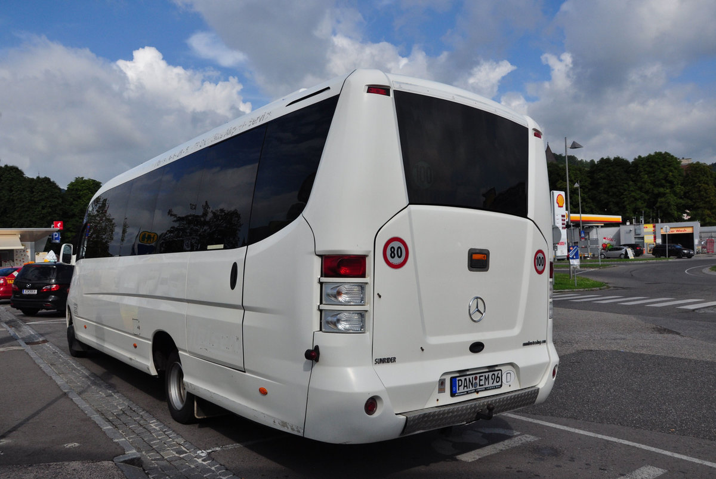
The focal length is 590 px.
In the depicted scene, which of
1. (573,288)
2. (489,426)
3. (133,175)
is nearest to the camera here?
(489,426)

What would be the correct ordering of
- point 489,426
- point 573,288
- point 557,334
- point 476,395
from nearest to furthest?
point 476,395, point 489,426, point 557,334, point 573,288

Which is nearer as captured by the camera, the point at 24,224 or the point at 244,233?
the point at 244,233

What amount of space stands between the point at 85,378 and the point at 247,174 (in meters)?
5.21

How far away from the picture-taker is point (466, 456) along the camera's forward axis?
4875 millimetres

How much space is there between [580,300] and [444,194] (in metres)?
18.0

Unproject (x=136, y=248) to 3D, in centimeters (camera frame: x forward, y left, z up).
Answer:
(708, 267, -11)

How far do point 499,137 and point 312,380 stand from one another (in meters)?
2.51

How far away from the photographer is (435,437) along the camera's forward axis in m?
5.43

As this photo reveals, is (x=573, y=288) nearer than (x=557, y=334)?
No

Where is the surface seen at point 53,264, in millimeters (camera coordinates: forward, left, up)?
(18875, 9796, -816)

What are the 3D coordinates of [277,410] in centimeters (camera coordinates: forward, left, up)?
(414, 57, -120)

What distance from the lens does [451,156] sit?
4.45 metres

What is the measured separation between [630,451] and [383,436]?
2.51m

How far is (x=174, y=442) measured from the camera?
528 centimetres

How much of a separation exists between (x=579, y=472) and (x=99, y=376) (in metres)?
6.74

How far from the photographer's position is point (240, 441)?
5.33 meters

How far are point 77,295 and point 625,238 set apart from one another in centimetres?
7755

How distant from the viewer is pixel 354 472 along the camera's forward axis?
4.49 metres

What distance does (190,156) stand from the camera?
6.13 metres

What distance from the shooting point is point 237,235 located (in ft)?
15.8

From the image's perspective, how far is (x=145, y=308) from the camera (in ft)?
21.4

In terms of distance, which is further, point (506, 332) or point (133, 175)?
point (133, 175)
